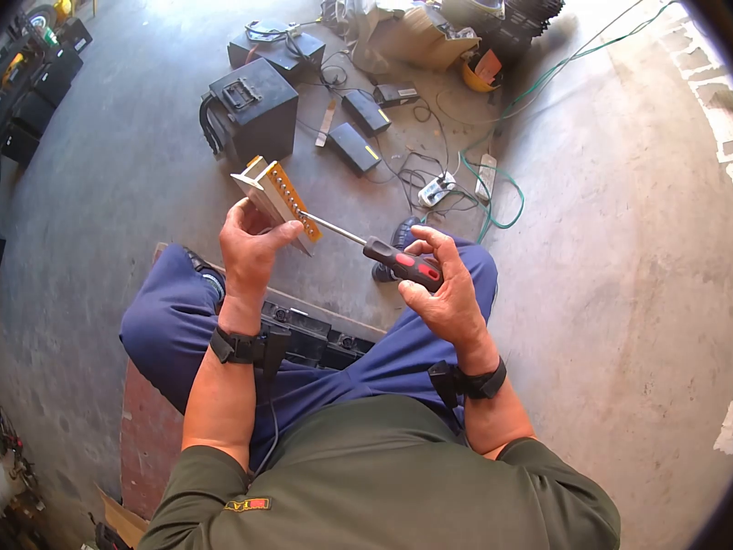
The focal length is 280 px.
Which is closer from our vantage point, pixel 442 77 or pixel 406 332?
pixel 406 332

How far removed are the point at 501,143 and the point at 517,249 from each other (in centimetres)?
58.3

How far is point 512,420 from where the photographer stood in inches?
12.25

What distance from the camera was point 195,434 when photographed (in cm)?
25.8

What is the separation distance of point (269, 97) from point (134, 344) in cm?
62.1

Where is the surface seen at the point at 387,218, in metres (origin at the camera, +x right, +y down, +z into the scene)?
(0.076, -0.204, 1.006)

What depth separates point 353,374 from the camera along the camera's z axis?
47.7 centimetres

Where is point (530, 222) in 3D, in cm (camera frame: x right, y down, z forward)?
(57.6, -18.4, 85.6)

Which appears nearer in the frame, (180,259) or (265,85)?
(180,259)

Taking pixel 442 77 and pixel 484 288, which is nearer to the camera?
pixel 484 288

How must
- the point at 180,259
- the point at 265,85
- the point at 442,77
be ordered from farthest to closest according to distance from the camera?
the point at 442,77 > the point at 265,85 > the point at 180,259

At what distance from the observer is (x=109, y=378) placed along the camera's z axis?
0.697 meters

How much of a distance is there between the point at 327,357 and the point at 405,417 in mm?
280

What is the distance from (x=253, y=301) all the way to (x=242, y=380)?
0.101 m

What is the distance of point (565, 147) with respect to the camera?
0.730 metres

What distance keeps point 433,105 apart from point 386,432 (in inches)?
49.70

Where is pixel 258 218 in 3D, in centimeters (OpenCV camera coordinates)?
(-15.5, -8.2, 38.1)

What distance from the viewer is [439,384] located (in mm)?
352

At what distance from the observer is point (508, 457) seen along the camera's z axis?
10.27 inches

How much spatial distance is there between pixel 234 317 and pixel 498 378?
33.7 cm

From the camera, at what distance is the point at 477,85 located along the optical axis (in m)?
1.037

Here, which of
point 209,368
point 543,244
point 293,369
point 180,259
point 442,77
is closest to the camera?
point 209,368

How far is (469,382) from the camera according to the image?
333mm
